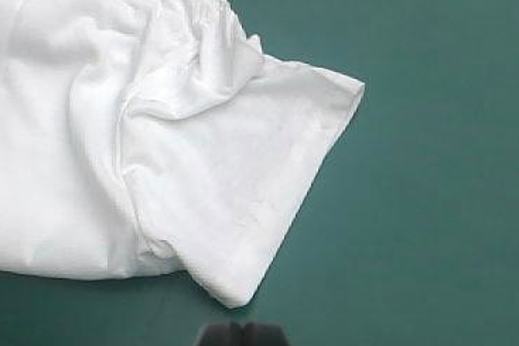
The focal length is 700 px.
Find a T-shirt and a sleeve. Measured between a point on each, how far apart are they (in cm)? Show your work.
T-shirt: at (23, 95), depth ≈ 47.8 cm
Sleeve: at (232, 127), depth ≈ 47.2 cm
Offset across the image ≈ 14.5 cm
Depth offset = 47.8 - 47.2 = 0.6 cm
Distance = sqrt(offset across the image^2 + depth offset^2) = sqrt(14.5^2 + 0.6^2) = 14.5 cm
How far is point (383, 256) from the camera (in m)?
0.438
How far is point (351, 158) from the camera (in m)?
0.466
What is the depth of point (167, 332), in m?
0.416
